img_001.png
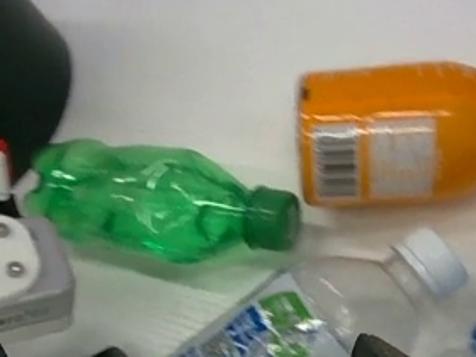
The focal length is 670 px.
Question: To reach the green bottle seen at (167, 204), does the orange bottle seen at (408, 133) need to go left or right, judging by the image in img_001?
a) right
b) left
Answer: b

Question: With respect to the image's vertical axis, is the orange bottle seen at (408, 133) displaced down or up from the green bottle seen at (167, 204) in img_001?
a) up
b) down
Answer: a

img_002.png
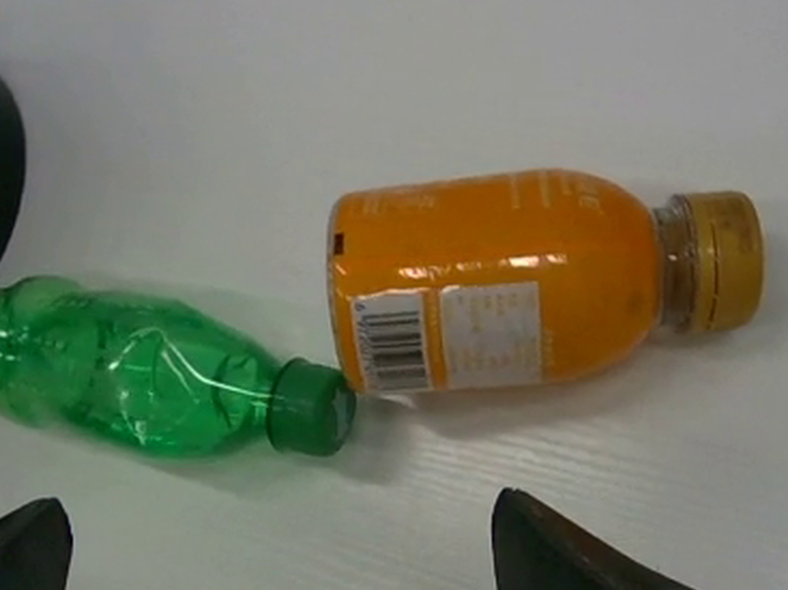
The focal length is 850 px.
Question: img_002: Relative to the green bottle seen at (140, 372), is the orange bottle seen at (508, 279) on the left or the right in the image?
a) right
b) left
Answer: a

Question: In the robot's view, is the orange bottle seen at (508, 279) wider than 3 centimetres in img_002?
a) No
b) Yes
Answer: b

